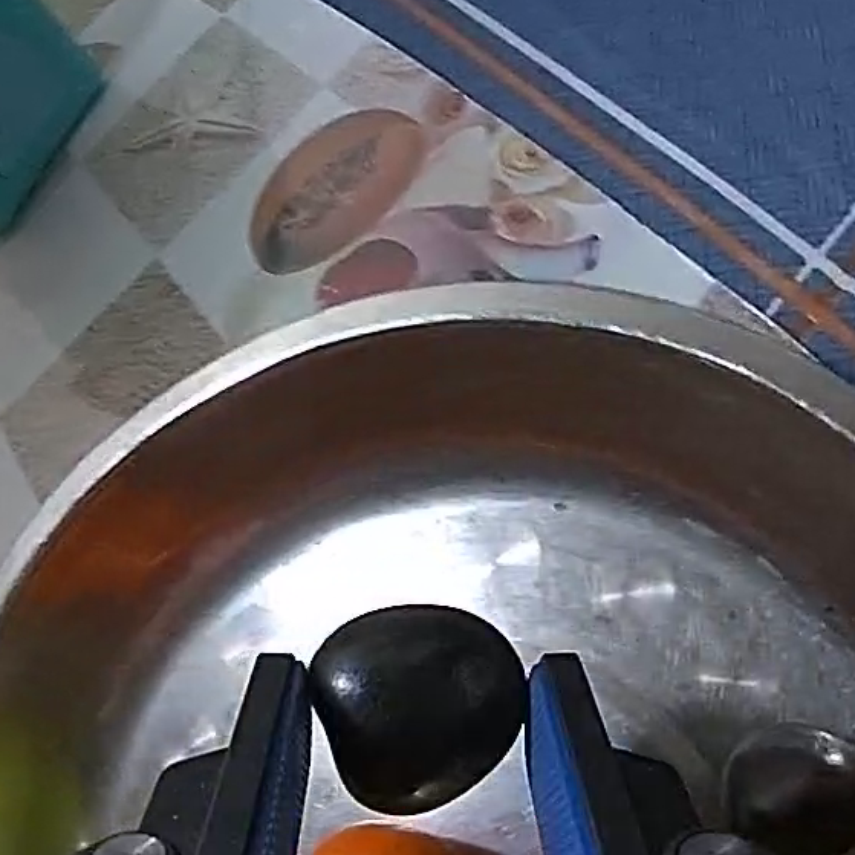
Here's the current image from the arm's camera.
The dark fruit width? Answer in millimeters. Roughly is fine. Just the number. -> 27
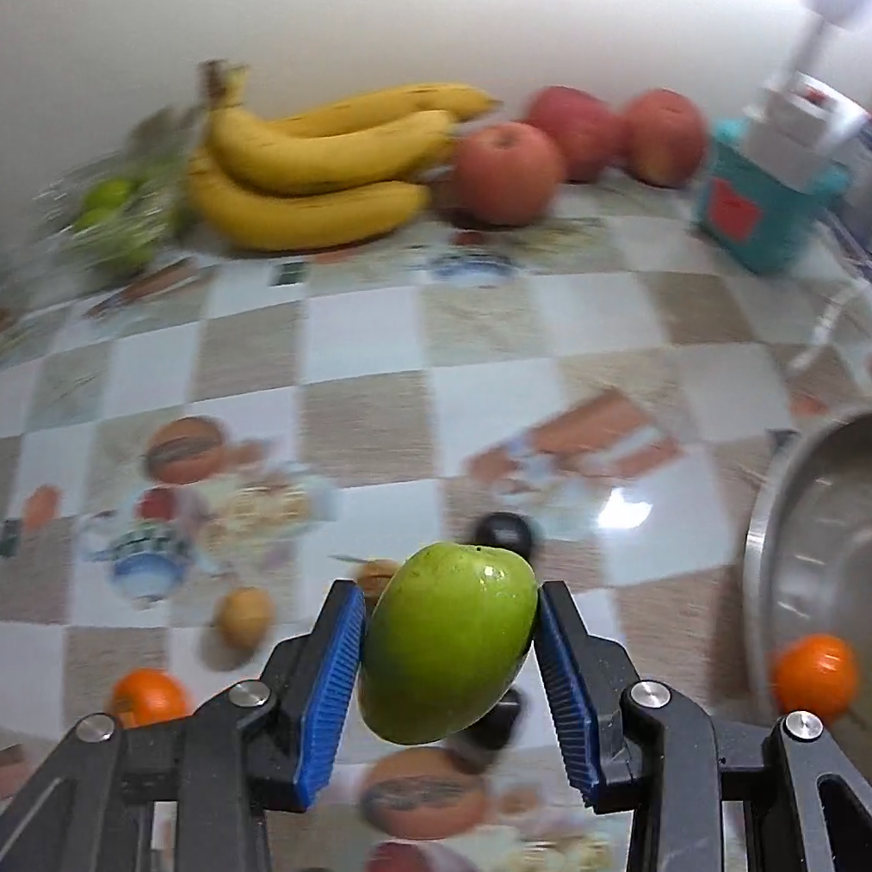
The green fruit width? Answer in millimeters. Roughly is fine. Just the number. -> 34
